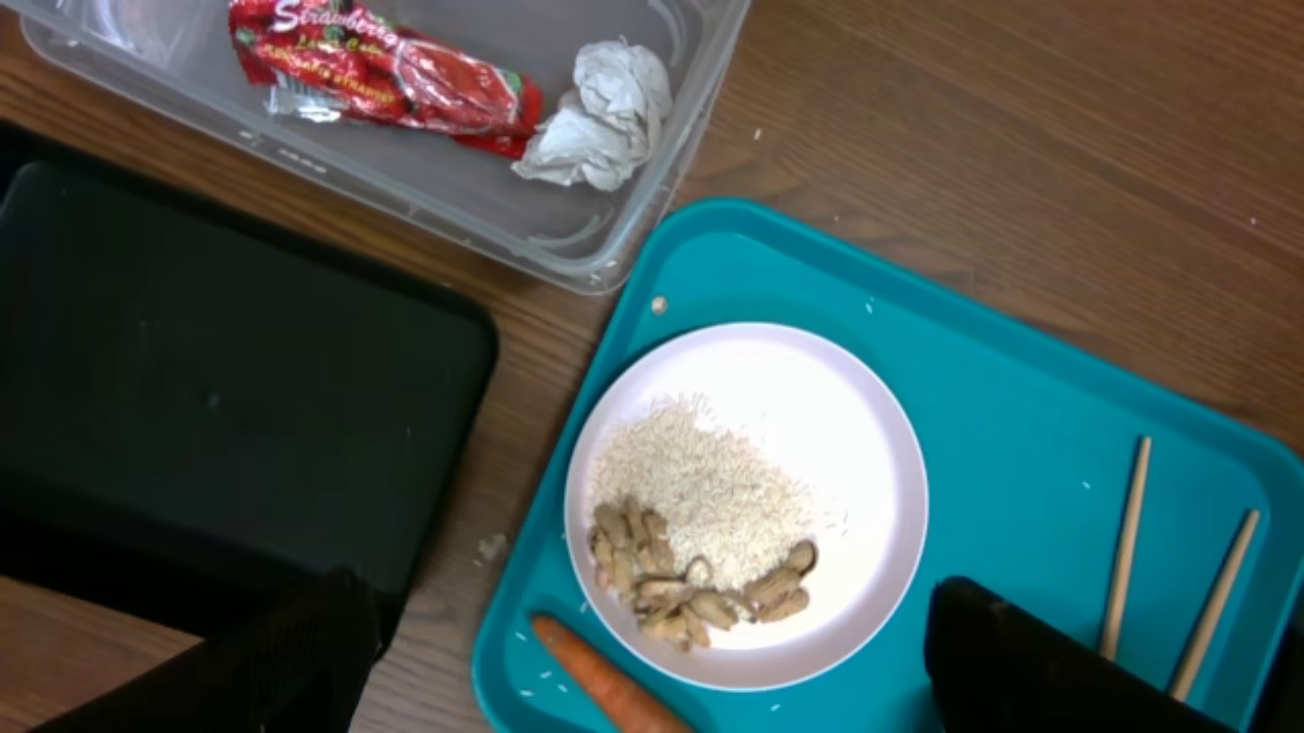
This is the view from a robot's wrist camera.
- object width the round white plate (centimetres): 18.6
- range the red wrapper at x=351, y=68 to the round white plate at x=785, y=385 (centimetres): 26.1
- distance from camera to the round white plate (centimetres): 35.0
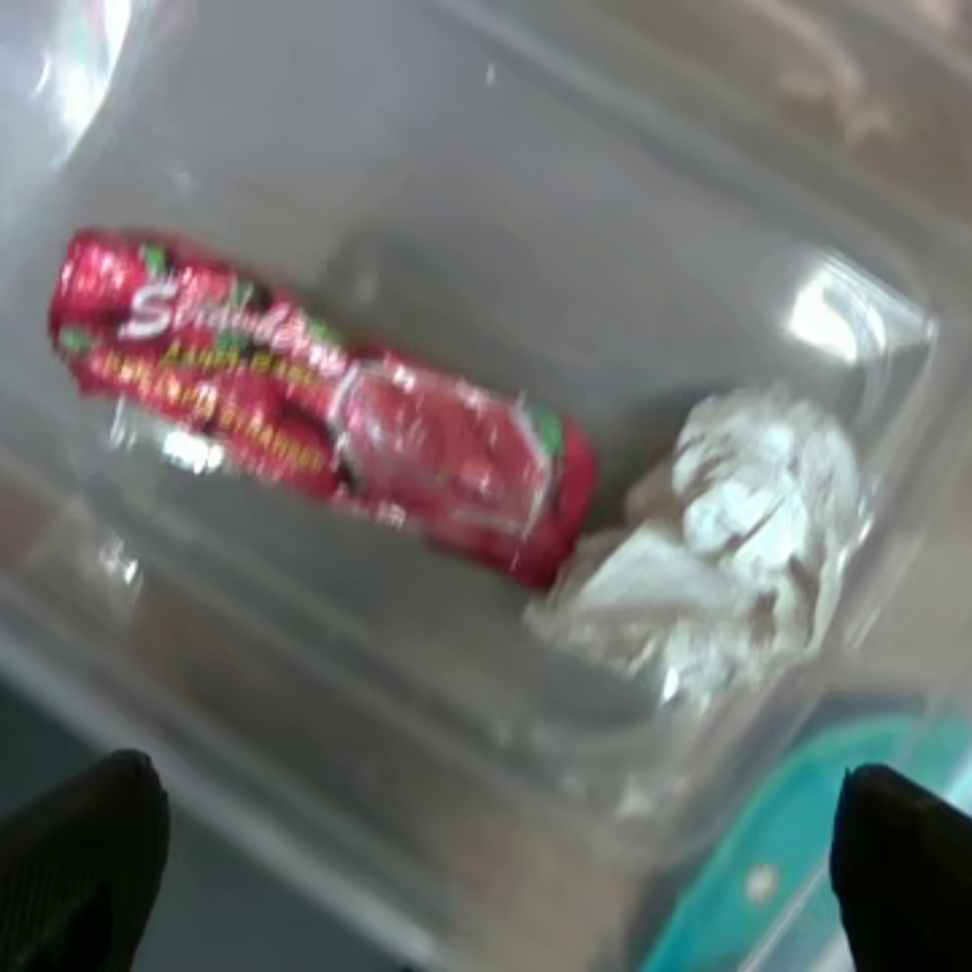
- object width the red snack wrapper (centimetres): 4.0
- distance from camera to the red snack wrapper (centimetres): 21.4
